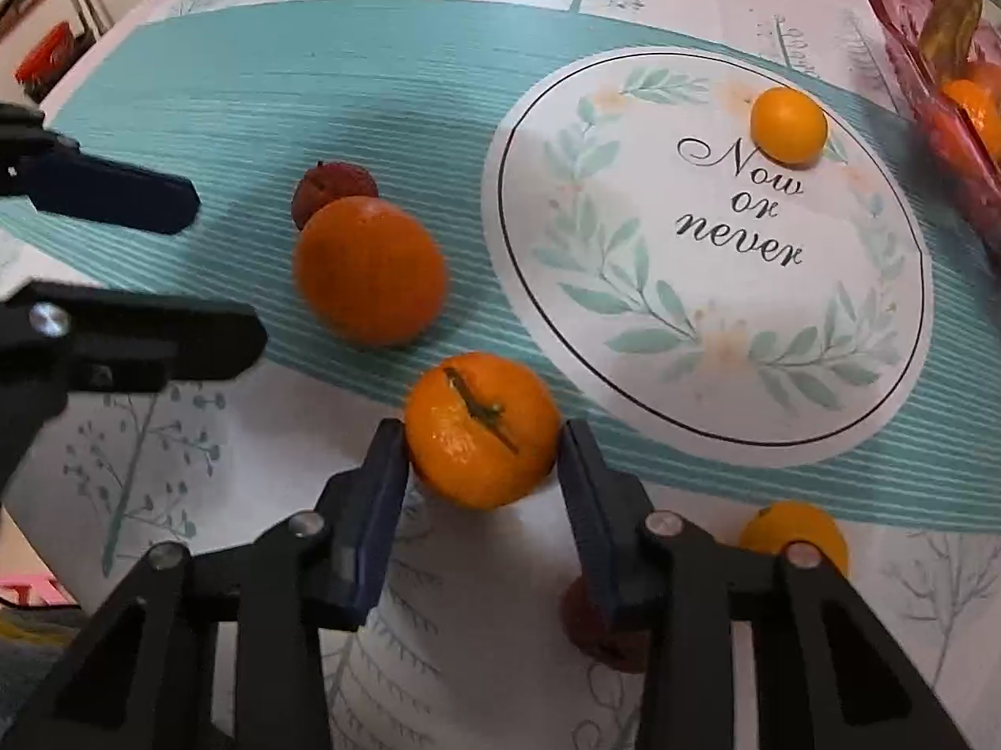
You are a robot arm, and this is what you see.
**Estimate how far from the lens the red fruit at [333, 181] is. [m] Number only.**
0.153

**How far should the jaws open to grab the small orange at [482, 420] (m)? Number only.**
0.036

